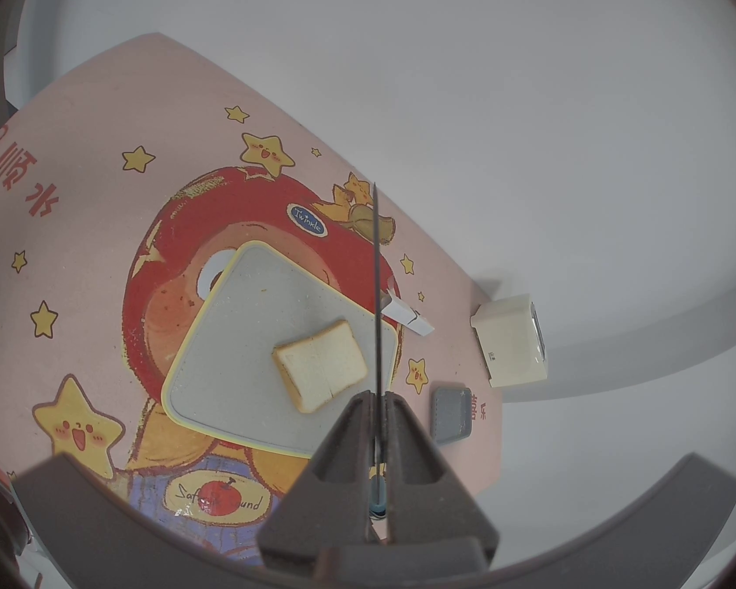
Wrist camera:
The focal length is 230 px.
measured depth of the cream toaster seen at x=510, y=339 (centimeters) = 51.2
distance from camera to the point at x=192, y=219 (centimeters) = 18.8
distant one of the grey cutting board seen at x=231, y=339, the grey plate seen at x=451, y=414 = grey plate
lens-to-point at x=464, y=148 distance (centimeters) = 32.3
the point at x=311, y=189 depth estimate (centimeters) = 30.6
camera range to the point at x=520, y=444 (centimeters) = 97.7
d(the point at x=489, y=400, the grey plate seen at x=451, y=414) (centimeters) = 23.4
